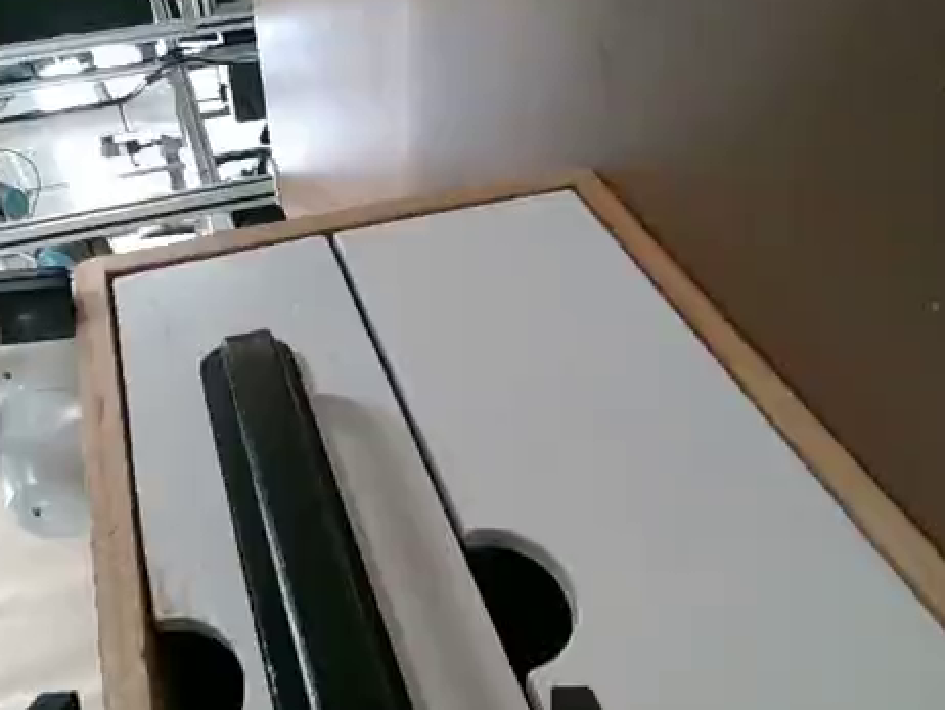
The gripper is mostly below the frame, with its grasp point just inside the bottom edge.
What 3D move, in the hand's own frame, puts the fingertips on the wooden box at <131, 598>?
Left 5.1 cm, then up 0.4 cm, then forward 4.3 cm

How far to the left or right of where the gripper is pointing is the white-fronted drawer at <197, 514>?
Left 3.7 cm

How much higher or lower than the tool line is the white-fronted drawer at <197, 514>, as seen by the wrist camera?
Up 2.1 cm

